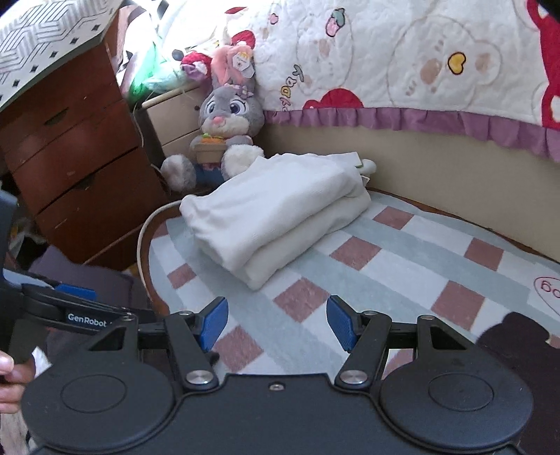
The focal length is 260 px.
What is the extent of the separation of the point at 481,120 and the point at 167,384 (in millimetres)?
480

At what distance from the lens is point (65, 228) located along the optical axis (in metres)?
0.500

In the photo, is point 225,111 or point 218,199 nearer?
point 218,199

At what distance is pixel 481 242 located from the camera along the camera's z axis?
0.363 meters

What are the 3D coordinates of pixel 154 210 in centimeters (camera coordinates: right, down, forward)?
(-31.5, -8.4, 63.5)

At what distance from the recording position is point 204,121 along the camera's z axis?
2.350 ft

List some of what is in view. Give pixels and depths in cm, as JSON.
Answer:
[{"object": "quilt", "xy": [420, 63], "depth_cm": 31.7}, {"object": "grey plush rabbit", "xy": [223, 126], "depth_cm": 69.8}, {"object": "checked mat", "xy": [402, 259], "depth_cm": 40.1}]

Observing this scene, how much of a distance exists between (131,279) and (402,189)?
1.977 ft

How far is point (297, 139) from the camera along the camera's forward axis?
72.6 centimetres

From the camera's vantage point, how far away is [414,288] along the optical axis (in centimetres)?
34.7

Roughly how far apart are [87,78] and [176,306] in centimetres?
55.8

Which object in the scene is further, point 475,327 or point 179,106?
point 179,106

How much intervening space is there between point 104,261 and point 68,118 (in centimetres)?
38.1

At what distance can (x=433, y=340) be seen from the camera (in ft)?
0.243

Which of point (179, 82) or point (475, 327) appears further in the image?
point (179, 82)

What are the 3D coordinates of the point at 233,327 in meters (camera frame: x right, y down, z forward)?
(-0.064, 0.133, 0.391)

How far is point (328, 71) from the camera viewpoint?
1.612ft

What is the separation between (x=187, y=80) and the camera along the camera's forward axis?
71.8cm
